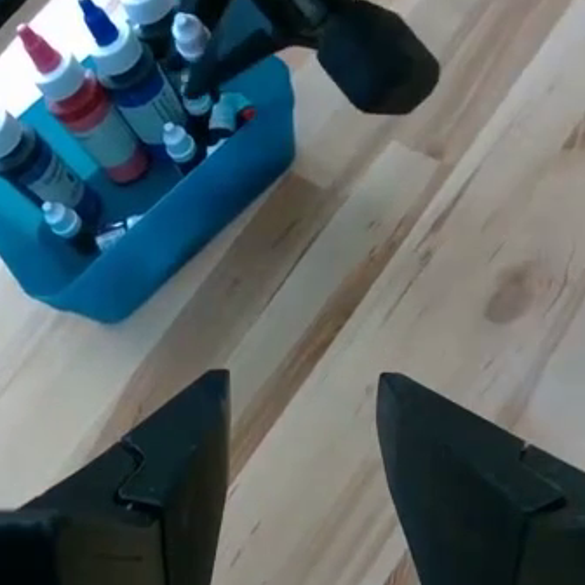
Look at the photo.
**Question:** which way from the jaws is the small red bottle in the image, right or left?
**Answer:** Left

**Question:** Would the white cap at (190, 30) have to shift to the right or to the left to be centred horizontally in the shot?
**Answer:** Right

